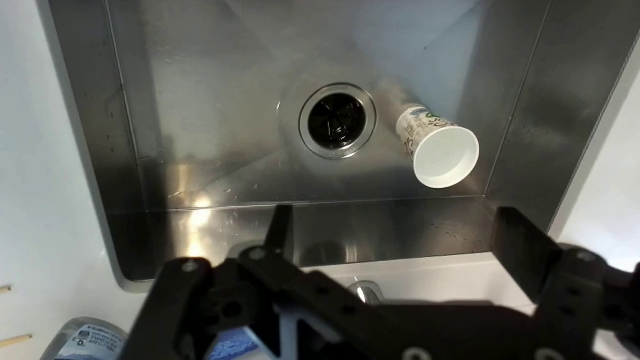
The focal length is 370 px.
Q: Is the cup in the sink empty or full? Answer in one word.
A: Empty
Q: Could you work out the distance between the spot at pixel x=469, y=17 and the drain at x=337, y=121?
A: 230 millimeters
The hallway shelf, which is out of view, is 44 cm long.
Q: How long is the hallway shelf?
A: 44 cm
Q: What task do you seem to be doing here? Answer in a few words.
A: Picking up a cup from the sink
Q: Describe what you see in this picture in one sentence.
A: A patterned paper cup sits in a stainless steel sink near the drain, with black gripper fingers at the bottom of the view.
